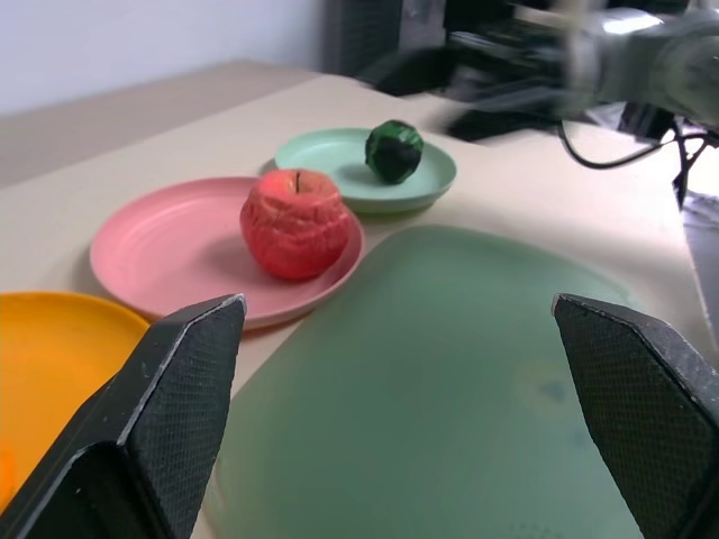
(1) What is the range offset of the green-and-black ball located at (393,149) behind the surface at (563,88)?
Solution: 17.4 cm
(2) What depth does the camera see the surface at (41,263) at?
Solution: 31.5 cm
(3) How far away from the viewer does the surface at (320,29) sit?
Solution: 112.9 cm
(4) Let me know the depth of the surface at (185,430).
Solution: 7.0 cm
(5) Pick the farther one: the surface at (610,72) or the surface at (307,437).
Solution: the surface at (610,72)
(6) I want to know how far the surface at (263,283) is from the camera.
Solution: 31.2 cm
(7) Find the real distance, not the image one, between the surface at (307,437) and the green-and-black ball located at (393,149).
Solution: 30.4 cm
